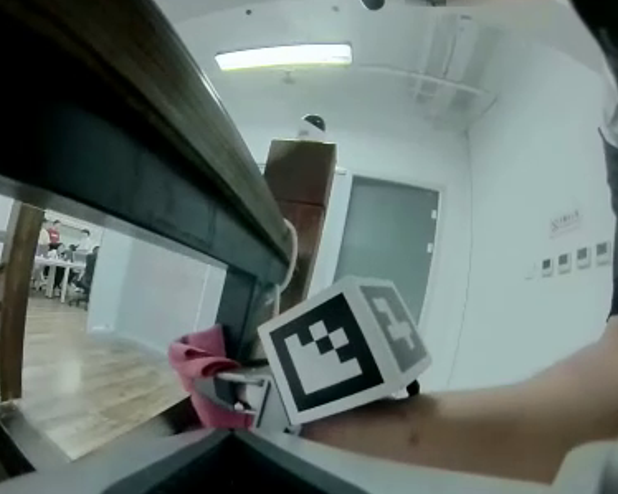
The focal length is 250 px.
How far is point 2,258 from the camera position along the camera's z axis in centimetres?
59.2

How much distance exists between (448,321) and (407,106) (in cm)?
205.9

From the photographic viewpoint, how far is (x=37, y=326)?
4.603 feet

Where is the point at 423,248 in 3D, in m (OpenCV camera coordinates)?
(0.993, -0.011, 2.235)

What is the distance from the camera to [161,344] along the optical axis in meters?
2.136

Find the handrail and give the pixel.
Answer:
(121, 106)

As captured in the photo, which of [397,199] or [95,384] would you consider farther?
[397,199]

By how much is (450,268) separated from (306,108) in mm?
2034

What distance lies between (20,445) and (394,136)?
11.150 feet

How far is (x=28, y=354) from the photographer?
0.925 m

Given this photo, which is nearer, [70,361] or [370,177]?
[70,361]

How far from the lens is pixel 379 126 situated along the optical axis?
8.297 feet

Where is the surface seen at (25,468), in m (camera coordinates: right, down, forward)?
(-1.056, 0.826, 0.291)

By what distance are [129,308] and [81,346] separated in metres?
0.820

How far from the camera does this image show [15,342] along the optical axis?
579mm

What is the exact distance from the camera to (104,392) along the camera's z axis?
3.241 feet

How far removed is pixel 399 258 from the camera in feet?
7.346

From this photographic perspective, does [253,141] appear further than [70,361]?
Yes

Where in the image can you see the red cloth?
[199,367]
